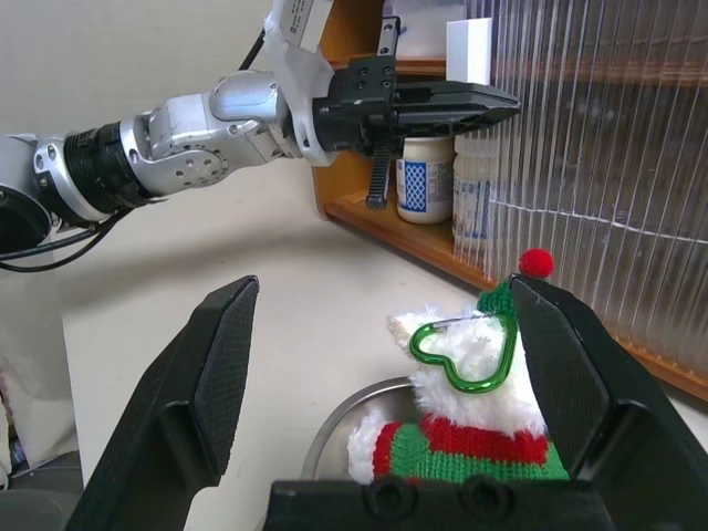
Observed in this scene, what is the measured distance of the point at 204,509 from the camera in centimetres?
22.1

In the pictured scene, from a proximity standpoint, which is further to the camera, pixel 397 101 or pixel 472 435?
pixel 397 101

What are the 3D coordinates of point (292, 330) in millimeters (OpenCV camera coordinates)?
(-44, 50, 337)

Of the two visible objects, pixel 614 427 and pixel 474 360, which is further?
pixel 474 360

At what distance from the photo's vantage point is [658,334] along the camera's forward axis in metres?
0.25

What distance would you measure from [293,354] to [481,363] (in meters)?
0.17

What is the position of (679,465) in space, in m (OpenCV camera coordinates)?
(0.046, 0.028, 0.060)

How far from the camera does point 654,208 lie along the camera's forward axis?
0.22m

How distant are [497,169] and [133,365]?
0.29m

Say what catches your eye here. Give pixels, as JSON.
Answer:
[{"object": "thin heart-shaped glasses", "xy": [458, 360]}]

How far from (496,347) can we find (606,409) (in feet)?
0.34

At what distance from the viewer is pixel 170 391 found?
6.9 cm

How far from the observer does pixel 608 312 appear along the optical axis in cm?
26.4

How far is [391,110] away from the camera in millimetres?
246

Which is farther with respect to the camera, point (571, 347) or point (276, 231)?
point (276, 231)

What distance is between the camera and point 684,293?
22.6 centimetres

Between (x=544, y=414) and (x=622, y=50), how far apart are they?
7.87 inches

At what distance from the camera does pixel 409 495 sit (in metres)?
0.06
